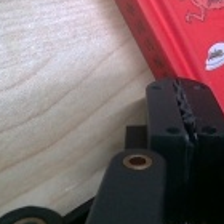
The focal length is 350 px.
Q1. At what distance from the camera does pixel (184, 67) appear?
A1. From the viewpoint of this photo, pixel (184, 67) is 9.5 cm away.

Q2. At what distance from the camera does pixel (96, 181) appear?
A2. From the viewpoint of this photo, pixel (96, 181) is 10.1 cm away.

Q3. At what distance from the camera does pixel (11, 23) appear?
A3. From the viewpoint of this photo, pixel (11, 23) is 9.8 cm away.

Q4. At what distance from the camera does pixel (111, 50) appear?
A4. From the viewpoint of this photo, pixel (111, 50) is 10.9 cm away.

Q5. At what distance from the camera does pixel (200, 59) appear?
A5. From the viewpoint of this photo, pixel (200, 59) is 9.6 cm away.

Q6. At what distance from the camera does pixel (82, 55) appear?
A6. From the viewpoint of this photo, pixel (82, 55) is 10.5 cm away.

